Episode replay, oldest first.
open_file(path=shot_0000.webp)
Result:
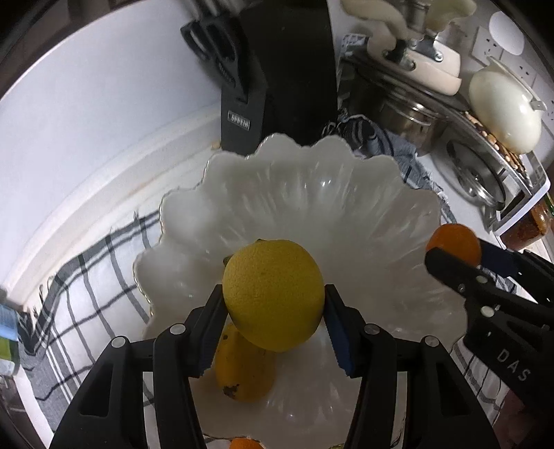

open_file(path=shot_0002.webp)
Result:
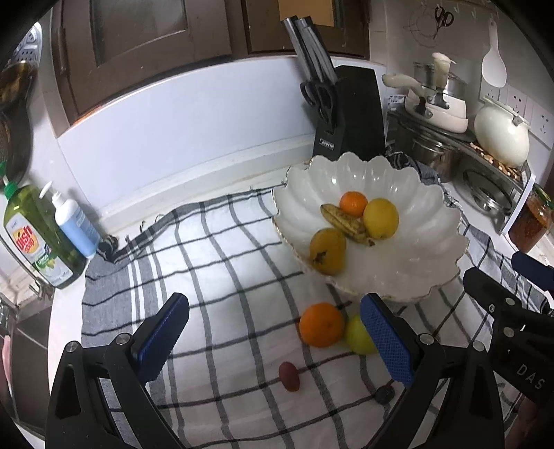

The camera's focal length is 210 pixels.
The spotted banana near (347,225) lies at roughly 28.4 centimeters from the camera.
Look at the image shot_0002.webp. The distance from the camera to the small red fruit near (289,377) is 17.6 centimeters.
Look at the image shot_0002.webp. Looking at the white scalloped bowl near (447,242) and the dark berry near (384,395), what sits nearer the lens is the dark berry.
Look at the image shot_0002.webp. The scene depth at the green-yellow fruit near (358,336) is 17.9 centimeters.
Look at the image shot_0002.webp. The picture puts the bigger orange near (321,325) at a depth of 19.1 centimeters.
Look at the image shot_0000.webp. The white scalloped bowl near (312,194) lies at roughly 21.9 centimeters from the camera.
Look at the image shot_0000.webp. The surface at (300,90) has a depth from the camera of 19.1 centimeters.
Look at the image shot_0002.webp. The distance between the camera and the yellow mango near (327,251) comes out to 23.4 centimeters.
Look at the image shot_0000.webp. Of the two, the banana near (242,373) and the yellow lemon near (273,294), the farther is the banana.
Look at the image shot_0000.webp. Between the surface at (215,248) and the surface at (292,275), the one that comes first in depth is the surface at (292,275).
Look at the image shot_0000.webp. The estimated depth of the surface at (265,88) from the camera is 16.6 centimeters.
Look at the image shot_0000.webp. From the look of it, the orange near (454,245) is 10.2 centimeters from the camera.
